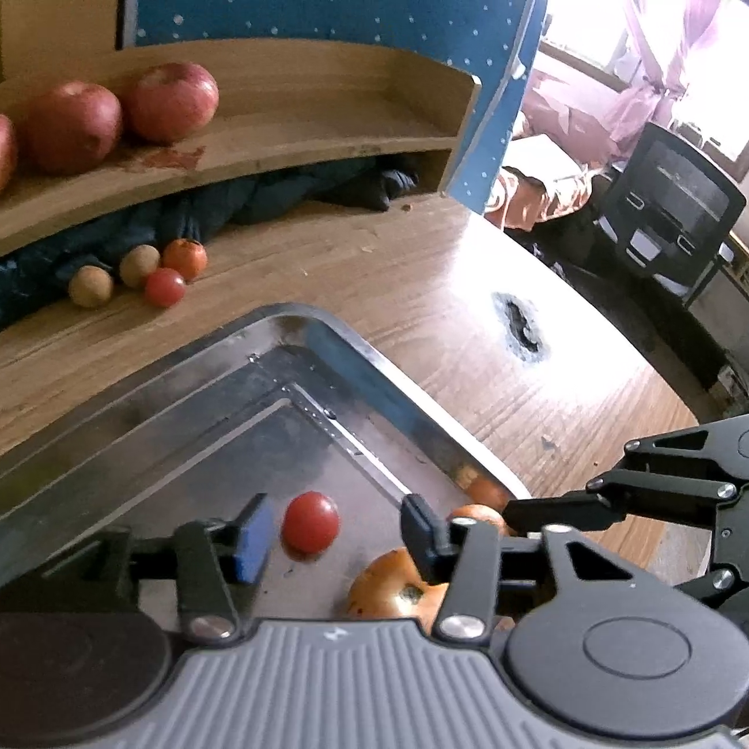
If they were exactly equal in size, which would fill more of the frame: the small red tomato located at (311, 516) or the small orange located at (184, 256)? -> the small red tomato
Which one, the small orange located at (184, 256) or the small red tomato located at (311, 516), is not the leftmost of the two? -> the small red tomato
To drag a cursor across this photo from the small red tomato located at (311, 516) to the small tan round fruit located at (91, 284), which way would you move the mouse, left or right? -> left
